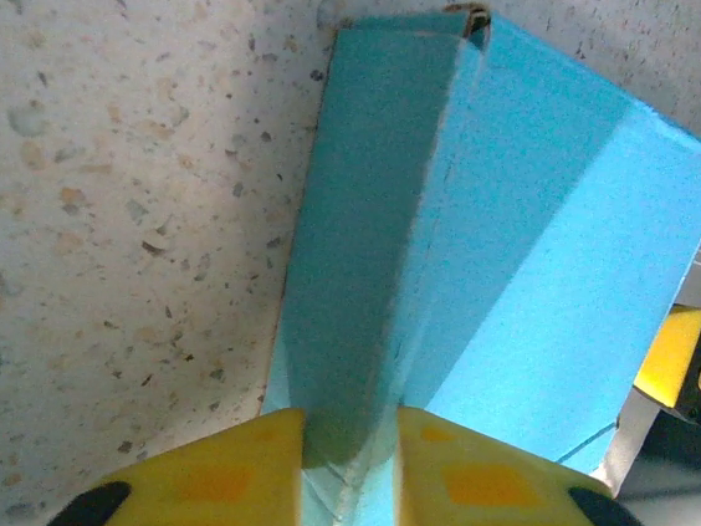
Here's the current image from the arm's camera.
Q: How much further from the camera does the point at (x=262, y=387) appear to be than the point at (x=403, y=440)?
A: My estimate is 2.7 cm.
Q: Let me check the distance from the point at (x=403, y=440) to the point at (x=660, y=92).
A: Roughly 19.8 cm.
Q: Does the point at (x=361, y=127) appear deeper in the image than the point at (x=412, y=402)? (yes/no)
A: No.
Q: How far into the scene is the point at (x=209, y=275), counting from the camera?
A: About 8.4 cm from the camera.
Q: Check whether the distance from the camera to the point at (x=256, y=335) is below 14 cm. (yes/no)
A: Yes.
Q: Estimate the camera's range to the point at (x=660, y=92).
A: Somewhere near 19.9 cm.
